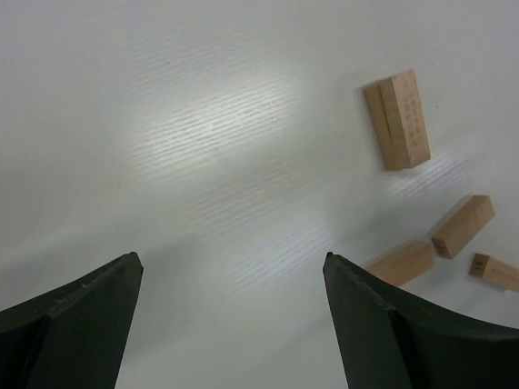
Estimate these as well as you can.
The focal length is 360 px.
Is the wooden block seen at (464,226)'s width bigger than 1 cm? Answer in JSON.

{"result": true}

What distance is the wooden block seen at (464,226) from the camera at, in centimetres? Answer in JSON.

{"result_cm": 34.7}

